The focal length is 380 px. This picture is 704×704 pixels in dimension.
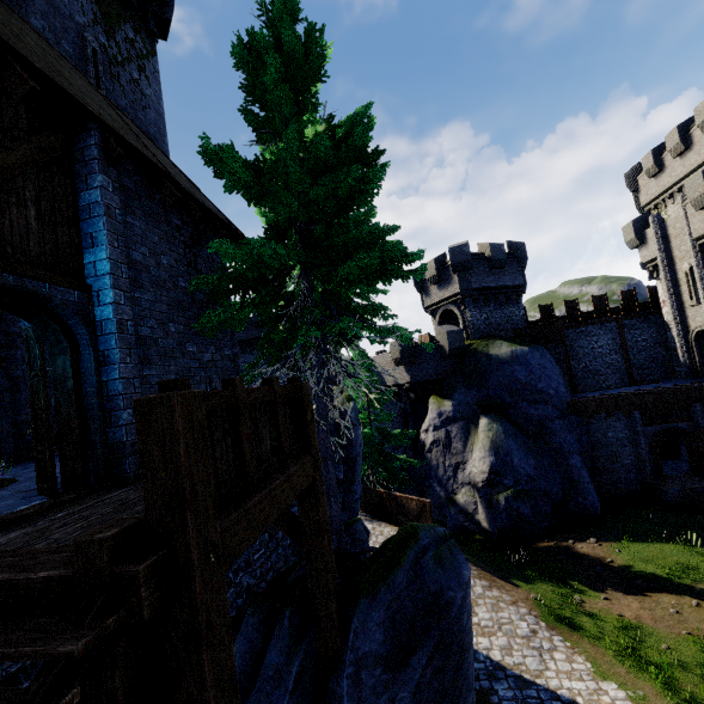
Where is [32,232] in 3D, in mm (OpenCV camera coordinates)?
(-4496, -1683, 5287)

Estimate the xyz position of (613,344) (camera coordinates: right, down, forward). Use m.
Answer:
(19.69, -0.54, 29.33)

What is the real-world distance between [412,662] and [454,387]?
20.5 meters

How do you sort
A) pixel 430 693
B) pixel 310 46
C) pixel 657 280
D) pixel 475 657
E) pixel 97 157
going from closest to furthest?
pixel 430 693 < pixel 97 157 < pixel 310 46 < pixel 475 657 < pixel 657 280

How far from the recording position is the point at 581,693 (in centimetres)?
1019

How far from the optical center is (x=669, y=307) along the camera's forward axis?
85.9ft

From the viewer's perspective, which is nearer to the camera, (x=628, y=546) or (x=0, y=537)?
(x=0, y=537)

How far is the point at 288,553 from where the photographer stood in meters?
9.77

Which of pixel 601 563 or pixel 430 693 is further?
pixel 601 563

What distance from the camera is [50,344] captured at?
5.55 meters

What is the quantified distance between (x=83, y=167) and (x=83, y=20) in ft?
30.5

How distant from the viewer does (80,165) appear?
20.4ft

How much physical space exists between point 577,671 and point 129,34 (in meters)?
25.1

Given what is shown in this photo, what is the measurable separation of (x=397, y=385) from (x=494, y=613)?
1710cm

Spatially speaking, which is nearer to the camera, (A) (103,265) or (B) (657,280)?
(A) (103,265)

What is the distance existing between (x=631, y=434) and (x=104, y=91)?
29.0 metres

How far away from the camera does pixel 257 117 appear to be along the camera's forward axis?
9.55m

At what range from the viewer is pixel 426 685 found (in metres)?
5.60

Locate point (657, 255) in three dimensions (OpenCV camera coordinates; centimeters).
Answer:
(2071, -656, 2651)

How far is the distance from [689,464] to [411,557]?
971 inches

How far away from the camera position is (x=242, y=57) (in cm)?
820

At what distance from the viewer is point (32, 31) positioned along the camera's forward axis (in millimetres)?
7463

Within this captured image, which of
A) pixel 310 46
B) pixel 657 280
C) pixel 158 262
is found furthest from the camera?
pixel 657 280
